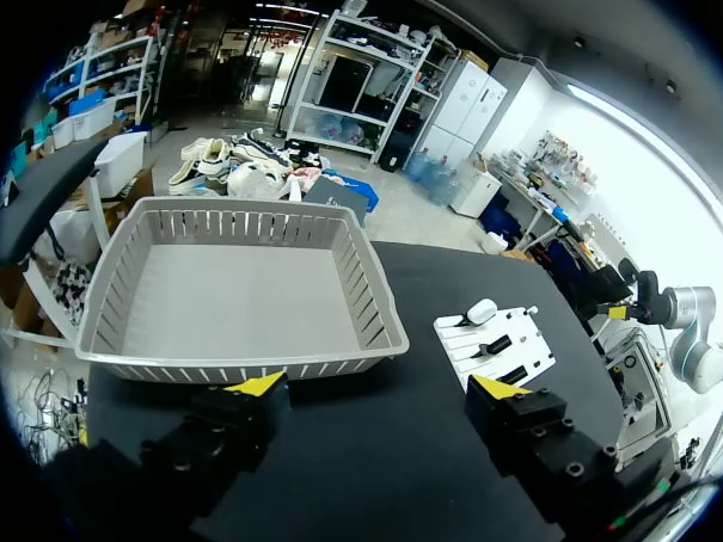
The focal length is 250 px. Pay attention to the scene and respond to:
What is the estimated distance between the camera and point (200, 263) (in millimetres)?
312

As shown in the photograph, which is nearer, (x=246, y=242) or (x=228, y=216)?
(x=228, y=216)

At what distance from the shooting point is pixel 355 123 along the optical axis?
280.7 centimetres

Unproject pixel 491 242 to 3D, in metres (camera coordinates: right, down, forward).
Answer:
(1.377, -0.314, 2.422)

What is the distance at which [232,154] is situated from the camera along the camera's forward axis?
0.85 meters

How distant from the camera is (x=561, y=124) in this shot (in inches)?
91.81

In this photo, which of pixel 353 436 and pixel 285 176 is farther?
pixel 285 176

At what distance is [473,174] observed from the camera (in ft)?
8.33

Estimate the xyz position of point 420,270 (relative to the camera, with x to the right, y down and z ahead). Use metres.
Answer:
(0.111, -0.002, 0.471)

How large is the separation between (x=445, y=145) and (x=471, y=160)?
595 mm

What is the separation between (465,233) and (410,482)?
8.861ft

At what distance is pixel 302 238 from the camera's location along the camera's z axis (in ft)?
1.29

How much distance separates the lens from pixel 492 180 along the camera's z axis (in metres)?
2.55

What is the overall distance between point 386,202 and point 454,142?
165.4 cm

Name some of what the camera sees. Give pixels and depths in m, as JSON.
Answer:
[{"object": "case", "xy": [482, 309], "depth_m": 0.360}, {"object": "box", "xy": [245, 365], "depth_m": 0.183}]

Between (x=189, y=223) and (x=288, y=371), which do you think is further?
(x=189, y=223)

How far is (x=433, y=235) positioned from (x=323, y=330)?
2.12 meters

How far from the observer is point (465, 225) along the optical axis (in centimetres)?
276.8
